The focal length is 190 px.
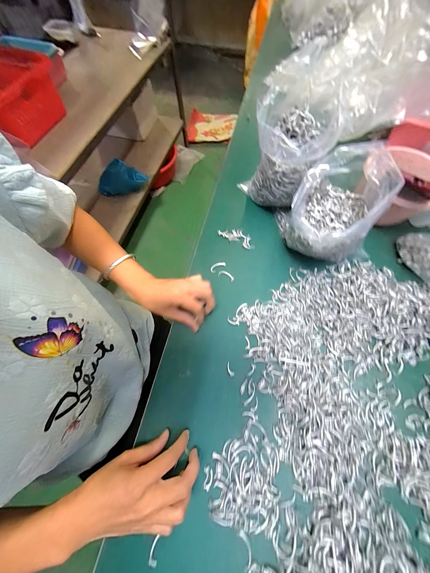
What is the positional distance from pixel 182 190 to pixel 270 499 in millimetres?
1536

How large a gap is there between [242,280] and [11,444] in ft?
1.057

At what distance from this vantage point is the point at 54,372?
176mm

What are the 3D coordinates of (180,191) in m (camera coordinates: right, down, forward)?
(-0.250, -0.694, 1.380)

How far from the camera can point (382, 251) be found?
0.381m

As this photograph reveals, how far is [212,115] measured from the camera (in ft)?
5.299

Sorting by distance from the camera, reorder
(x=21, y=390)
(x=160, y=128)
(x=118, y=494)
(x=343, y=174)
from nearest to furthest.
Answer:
(x=21, y=390), (x=118, y=494), (x=343, y=174), (x=160, y=128)

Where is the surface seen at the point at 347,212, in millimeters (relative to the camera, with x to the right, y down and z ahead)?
(216, -120, 306)

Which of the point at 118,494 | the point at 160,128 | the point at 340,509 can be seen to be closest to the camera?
the point at 118,494

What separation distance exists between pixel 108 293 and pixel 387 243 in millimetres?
564

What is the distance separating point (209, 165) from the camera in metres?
1.460

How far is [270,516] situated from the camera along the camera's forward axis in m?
0.230

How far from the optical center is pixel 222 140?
1498mm

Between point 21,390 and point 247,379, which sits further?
point 247,379

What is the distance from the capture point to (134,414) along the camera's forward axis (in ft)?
1.140

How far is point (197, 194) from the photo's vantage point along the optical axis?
1363 mm

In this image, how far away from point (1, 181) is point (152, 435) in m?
0.333

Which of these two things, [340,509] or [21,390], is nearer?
[21,390]

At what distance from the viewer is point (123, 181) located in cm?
100.4

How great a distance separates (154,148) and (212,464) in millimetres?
1622

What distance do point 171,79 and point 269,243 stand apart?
2.465 m

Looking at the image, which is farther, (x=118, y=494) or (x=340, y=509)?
(x=340, y=509)

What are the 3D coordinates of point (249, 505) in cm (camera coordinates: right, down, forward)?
(4.3, 27.0, 23.2)
